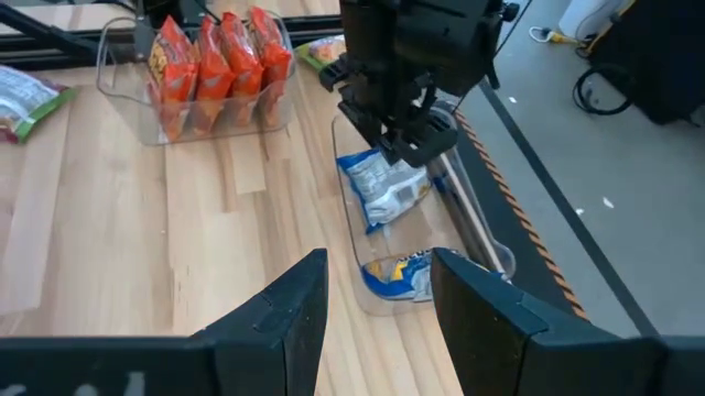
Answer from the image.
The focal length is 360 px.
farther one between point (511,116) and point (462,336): point (511,116)
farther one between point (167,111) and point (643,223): point (643,223)
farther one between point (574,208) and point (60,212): point (574,208)
